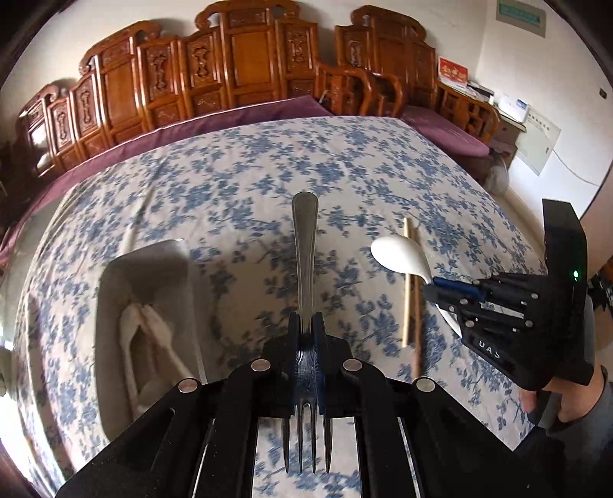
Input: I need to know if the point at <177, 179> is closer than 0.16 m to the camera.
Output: No
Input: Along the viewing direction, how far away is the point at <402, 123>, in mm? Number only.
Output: 602
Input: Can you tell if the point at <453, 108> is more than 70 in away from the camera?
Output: No
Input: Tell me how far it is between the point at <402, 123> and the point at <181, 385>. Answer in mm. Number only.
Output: 794
